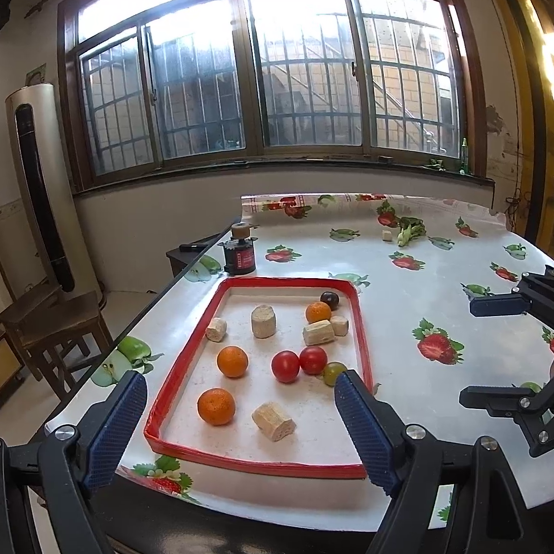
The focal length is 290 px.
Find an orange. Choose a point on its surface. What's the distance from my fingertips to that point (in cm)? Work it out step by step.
Where the fingertips would meet: at (238, 371), depth ≈ 13.1 cm
Orange: at (216, 408), depth ≈ 24.7 cm
Ahead = object depth - fingertip depth = 24.7 - 13.1 = 11.6 cm
Right of the fingertips ≈ -2.0 cm
Down from the fingertips ≈ 6.7 cm
Straight-line distance = sqrt(ahead^2 + right^2 + down^2) = sqrt(11.6^2 + (-2.0)^2 + 6.7^2) = 13.5 cm
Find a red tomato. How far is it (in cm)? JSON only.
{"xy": [314, 357], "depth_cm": 29.5}
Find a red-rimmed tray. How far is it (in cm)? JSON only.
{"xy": [319, 449], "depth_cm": 22.4}
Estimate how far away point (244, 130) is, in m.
1.440
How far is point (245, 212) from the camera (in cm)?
78.0
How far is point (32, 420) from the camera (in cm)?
108.5
